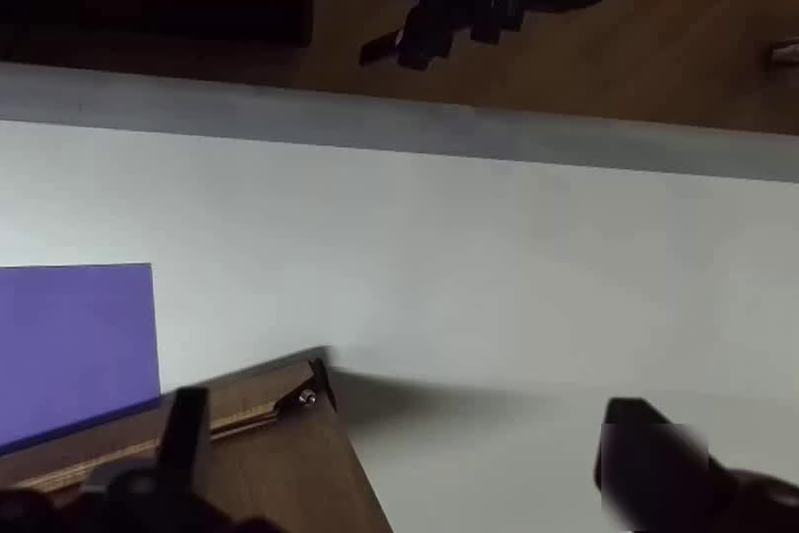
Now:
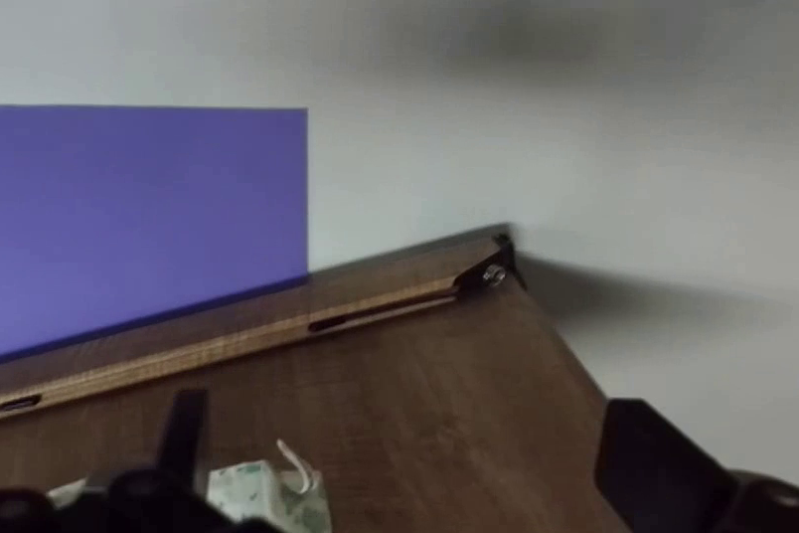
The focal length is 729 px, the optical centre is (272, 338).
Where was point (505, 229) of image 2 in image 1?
[322, 351]
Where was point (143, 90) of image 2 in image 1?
[8, 257]
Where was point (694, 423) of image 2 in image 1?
[490, 494]
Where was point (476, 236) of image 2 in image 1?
[297, 359]
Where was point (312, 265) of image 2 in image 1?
[162, 389]
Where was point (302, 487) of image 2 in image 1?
out of view
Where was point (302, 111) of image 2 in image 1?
[147, 265]
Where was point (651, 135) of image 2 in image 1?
[432, 274]
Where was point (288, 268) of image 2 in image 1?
[140, 393]
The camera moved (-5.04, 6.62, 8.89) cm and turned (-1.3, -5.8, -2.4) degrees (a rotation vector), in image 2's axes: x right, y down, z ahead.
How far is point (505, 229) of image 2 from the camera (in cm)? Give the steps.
In image 1: (322, 351)
Lens distortion: small
Corrected for the turn = (322, 351) rotated by (1.3, 5.8, 2.4) degrees = (397, 338)
Parallax in y = 338 − 229 = 109 px
Pixels from centre = 338 − 338 = 0 px
Depth = (focal length × move down − pixels from centre × move ahead) ÷ parallax = (729 × 6.62 − 0 × 8.89) ÷ 109 = (4825.98 − 0) ÷ 109 = 4825.98 ÷ 109 = 44.3 cm
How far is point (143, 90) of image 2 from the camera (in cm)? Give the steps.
In image 1: (8, 257)
Lens distortion: small
Corrected for the turn = (8, 257) rotated by (1.3, 5.8, 2.4) degrees = (92, 234)
Parallax in y = 234 − 90 = 144 px
Pixels from centre = 234 − 338 = -104 px
Depth = (focal length × move down − pixels from centre × move ahead) ÷ parallax = (729 × 6.62 − (-104) × 8.89) ÷ 144 = (4825.98 − (-924.56)) ÷ 144 = 5750.54 ÷ 144 = 39.9 cm
